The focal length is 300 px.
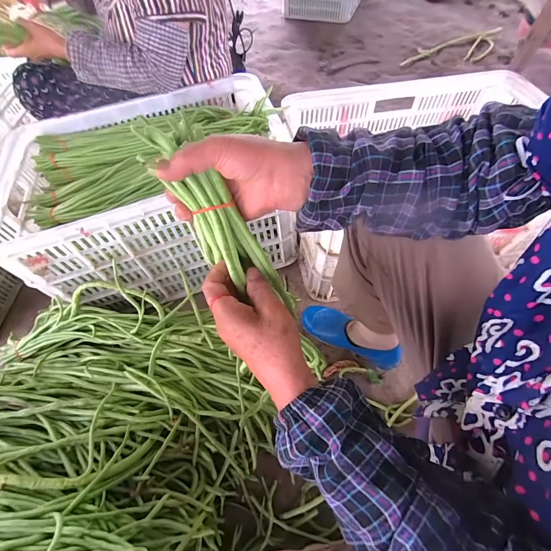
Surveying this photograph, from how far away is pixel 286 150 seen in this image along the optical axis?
256 mm

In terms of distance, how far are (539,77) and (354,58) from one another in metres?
0.830

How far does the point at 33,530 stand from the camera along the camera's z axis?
0.352 meters

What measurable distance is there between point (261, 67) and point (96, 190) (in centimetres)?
130.6

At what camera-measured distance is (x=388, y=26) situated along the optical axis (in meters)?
1.763

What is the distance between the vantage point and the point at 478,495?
0.227m

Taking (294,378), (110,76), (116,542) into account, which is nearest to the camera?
(294,378)

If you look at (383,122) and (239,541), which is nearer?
(239,541)

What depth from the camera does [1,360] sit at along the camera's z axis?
2.133 ft

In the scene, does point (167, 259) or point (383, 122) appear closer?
point (167, 259)

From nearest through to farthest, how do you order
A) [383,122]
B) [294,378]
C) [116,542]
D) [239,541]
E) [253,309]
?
[294,378] < [253,309] < [116,542] < [239,541] < [383,122]

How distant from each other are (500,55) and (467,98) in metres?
1.094

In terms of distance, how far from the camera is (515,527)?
20.5cm

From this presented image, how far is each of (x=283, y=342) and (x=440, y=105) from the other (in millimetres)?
866

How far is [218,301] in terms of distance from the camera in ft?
0.855

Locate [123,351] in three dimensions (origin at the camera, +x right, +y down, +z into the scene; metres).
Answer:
(-0.335, 0.166, 0.648)

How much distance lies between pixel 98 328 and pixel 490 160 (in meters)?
0.712

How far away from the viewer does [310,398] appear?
0.234 meters

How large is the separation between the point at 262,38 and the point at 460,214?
6.231 ft

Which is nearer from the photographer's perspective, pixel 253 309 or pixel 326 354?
pixel 253 309

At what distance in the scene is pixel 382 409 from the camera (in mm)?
630

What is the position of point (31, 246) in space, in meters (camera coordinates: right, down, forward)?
(-0.429, -0.051, 0.508)

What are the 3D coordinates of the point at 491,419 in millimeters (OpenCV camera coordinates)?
(182, 121, 258)
